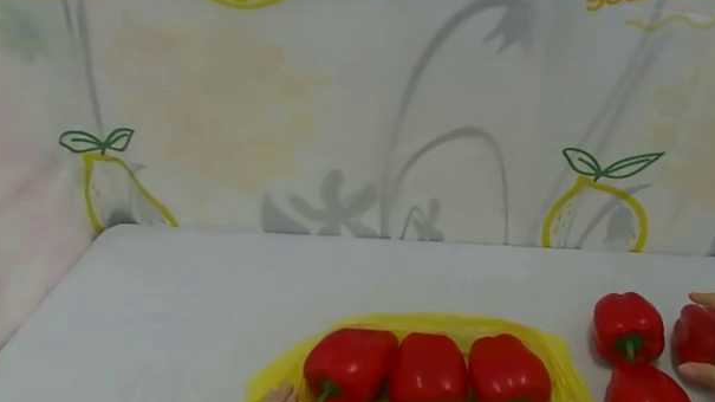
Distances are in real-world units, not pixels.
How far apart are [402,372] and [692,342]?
0.283 m

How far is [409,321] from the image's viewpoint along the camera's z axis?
1.792 feet

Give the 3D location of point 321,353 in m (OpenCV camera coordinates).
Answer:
(-0.029, 0.150, 0.521)

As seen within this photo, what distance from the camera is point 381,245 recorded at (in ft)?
2.372

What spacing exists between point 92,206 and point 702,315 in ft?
2.329

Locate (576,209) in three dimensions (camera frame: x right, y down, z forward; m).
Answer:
(0.264, 0.013, 0.643)

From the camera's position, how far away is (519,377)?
483 mm

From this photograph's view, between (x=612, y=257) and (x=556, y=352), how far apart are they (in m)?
0.243

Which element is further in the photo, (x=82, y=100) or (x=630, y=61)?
(x=82, y=100)

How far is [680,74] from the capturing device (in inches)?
19.77

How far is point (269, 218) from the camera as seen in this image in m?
0.734

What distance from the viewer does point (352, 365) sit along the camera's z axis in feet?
1.669

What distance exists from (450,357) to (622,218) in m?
0.297

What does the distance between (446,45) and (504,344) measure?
0.328 m

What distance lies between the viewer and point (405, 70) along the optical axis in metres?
0.564

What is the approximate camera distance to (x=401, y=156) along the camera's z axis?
2.098 ft

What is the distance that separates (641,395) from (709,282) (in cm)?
28.0

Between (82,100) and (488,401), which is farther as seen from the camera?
(82,100)

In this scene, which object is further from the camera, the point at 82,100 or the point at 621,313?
the point at 82,100

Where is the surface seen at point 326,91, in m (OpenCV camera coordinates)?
(-0.031, -0.127, 0.594)

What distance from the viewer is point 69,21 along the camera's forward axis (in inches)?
24.39
